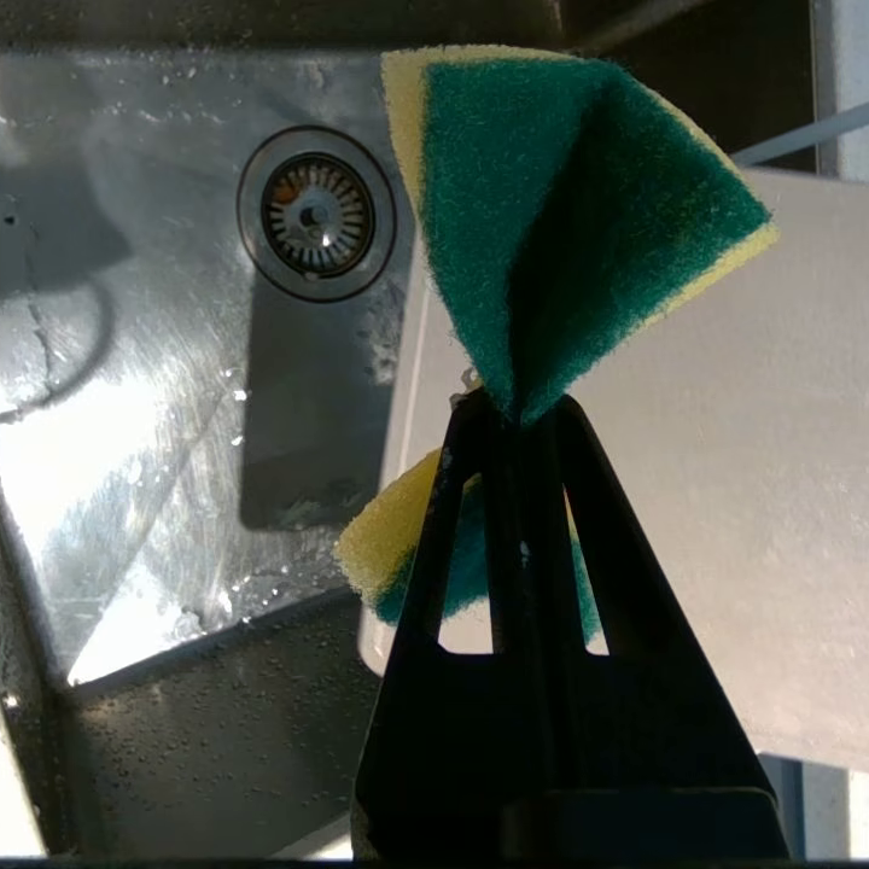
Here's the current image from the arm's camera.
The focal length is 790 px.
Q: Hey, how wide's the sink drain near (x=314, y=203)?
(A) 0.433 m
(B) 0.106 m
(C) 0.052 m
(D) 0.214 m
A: B
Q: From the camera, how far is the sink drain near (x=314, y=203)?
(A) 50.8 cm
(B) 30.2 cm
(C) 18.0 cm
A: A
